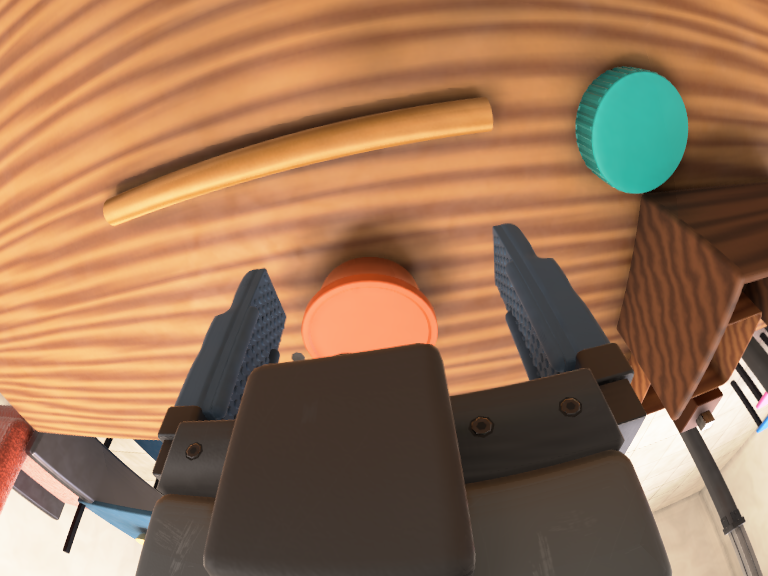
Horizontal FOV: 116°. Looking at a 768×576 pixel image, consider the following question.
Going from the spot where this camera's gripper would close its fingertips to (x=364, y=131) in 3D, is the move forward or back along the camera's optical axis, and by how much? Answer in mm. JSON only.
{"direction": "forward", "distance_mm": 65}

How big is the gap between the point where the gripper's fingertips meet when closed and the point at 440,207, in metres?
0.139

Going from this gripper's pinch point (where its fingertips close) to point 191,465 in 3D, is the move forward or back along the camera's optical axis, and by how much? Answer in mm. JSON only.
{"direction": "back", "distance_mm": 90}

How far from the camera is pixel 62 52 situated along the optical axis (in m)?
0.180

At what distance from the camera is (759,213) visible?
0.208 metres

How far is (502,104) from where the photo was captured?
23.3 cm

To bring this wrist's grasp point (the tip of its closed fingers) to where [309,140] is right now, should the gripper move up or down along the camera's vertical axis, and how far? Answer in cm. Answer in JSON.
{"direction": "up", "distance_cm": 8.8}

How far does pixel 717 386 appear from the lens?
1.161 feet

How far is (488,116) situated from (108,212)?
29.1cm

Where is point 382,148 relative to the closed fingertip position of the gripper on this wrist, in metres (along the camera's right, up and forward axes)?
(0.000, 0.085, 0.077)

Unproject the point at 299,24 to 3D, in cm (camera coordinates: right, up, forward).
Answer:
(-5.4, 16.9, 19.9)

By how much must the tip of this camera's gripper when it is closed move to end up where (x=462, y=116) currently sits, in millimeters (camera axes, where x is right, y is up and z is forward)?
(50, 102, 59)

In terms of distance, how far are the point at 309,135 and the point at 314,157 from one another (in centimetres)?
1.5

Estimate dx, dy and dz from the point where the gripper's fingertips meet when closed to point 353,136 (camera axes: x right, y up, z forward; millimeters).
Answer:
(-18, 89, 66)

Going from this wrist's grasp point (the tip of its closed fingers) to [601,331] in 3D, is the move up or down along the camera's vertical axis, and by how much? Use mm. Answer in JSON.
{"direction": "down", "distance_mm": 17}

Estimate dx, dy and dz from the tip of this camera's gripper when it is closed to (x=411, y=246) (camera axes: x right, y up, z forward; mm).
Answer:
(22, 27, 140)

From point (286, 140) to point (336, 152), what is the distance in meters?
0.034

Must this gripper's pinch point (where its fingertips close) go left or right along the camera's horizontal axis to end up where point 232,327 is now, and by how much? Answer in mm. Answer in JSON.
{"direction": "left", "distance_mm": 52}

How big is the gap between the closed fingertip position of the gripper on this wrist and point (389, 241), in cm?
14.0

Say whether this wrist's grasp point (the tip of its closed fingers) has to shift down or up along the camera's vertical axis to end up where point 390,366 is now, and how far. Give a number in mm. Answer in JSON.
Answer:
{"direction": "down", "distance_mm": 17}
